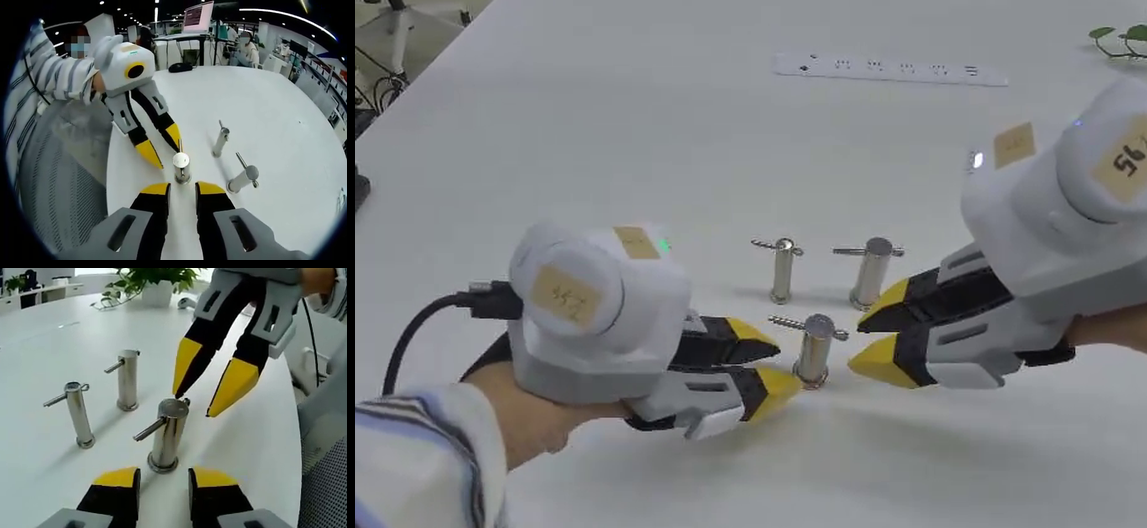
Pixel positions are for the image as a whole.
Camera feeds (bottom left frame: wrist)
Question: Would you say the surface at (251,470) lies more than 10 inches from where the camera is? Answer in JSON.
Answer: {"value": false}

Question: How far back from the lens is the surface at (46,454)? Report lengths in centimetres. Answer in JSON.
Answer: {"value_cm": 13.7}

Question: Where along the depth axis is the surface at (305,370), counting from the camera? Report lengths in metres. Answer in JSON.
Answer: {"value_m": 1.262}

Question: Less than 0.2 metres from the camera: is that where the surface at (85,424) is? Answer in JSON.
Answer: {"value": true}

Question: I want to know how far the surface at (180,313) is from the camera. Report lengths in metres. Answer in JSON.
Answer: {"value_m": 0.705}

